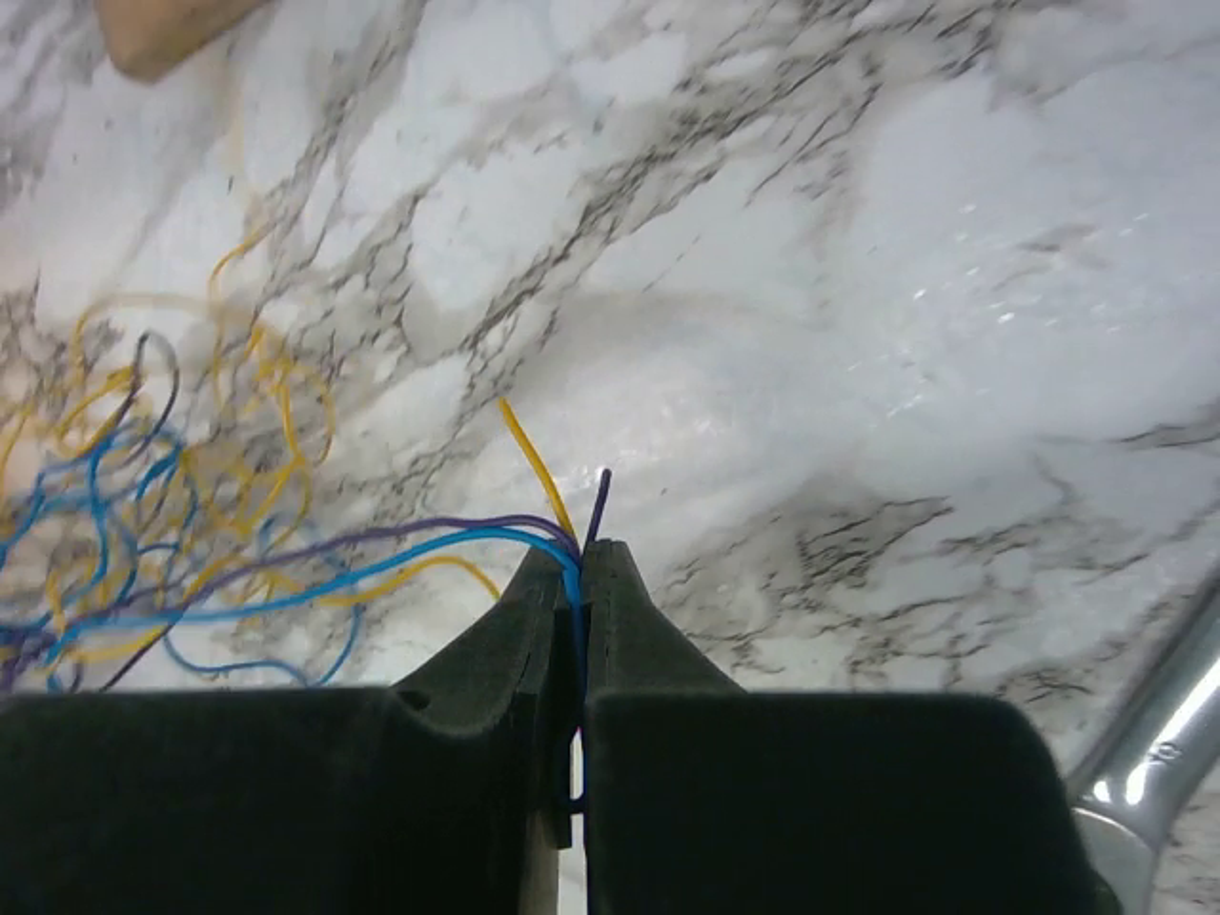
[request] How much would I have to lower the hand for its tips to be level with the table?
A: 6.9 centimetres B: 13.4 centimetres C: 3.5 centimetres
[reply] A
